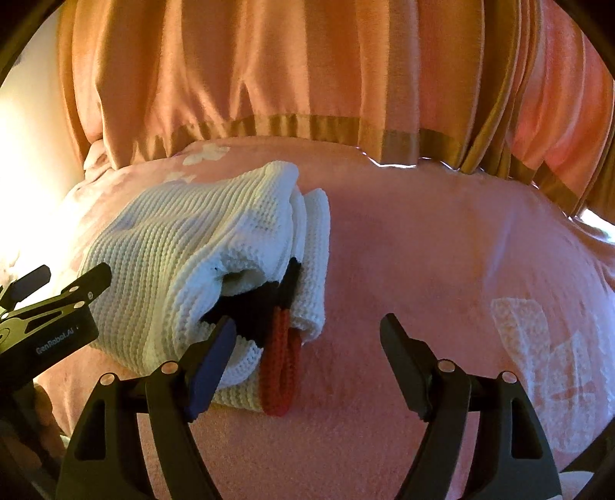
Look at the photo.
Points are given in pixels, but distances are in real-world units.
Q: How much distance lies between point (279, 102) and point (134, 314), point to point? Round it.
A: approximately 47 centimetres
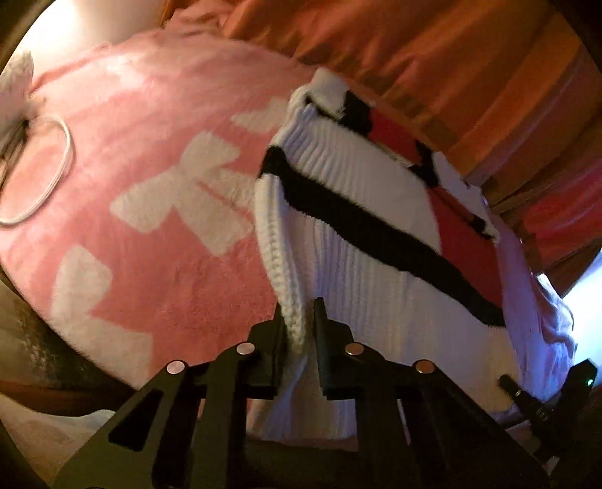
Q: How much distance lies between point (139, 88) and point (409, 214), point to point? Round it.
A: approximately 37 centimetres
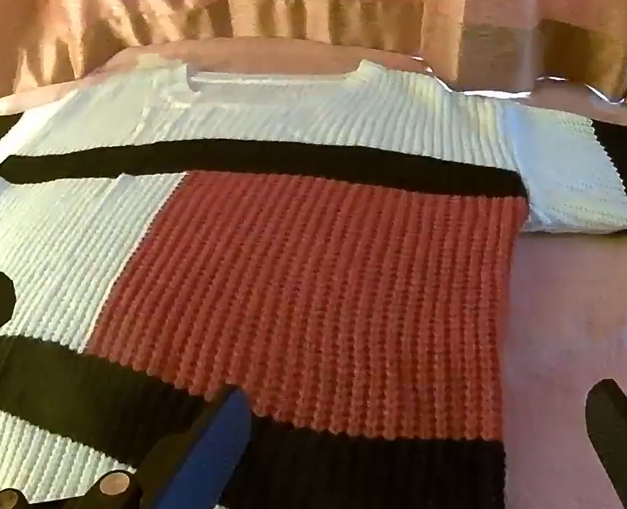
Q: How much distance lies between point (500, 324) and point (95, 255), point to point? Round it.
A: approximately 25 centimetres
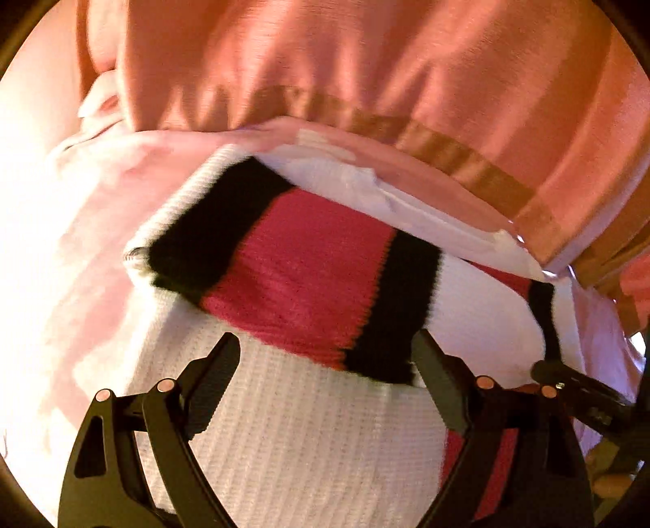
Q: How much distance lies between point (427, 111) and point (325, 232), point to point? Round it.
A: approximately 22 centimetres
